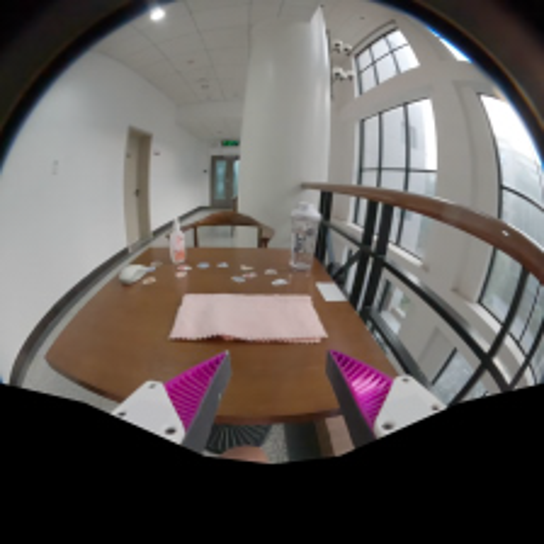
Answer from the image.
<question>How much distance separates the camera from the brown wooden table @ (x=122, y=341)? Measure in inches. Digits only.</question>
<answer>12.2</answer>
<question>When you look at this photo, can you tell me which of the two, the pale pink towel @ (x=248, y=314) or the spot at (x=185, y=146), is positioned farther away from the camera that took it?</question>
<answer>spot at (x=185, y=146)</answer>
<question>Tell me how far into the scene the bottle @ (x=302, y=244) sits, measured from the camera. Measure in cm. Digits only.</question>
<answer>61.6</answer>
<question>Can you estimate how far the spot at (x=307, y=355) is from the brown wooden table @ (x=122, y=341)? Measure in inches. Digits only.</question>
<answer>13.6</answer>
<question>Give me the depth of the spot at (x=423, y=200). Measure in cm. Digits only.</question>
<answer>35.4</answer>
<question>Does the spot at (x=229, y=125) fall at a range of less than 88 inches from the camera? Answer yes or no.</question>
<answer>No.</answer>
